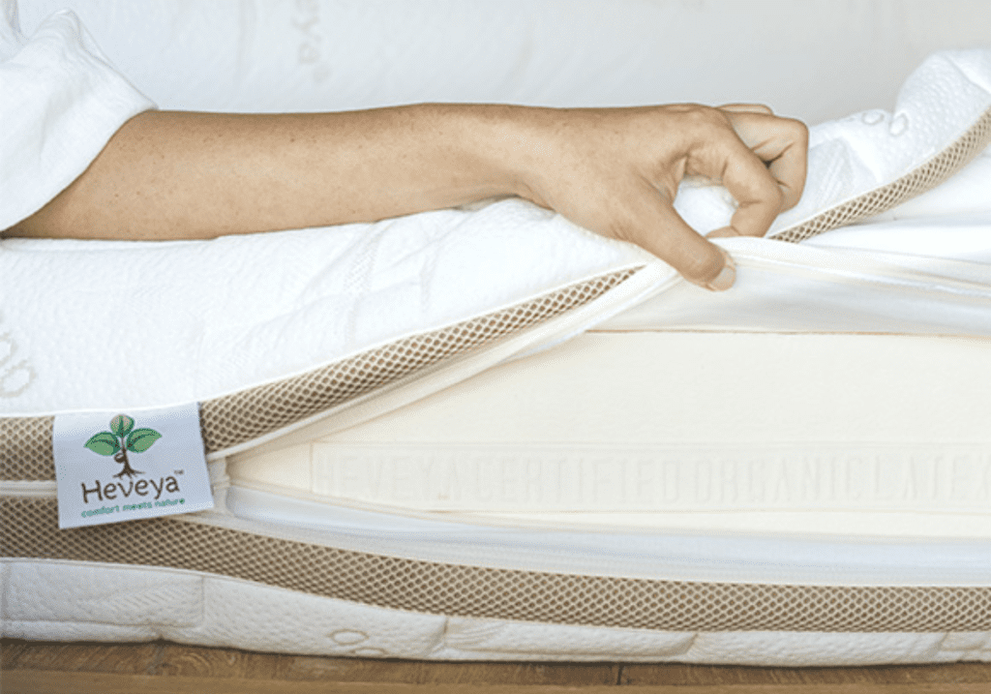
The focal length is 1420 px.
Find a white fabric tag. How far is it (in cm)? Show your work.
Position in the image: (130, 464)
Edges: (56, 472), (205, 458)
Apparent span = sqrt((205 - 56)^2 + (472 - 458)^2) = 150 px
Real span ≈ 7.5 cm
Depth = focal length * real span / apparent span = 1420 * 7.5 / 150 = 71.0 cm
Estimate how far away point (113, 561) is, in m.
0.742
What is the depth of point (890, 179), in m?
0.721
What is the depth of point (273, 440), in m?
0.728
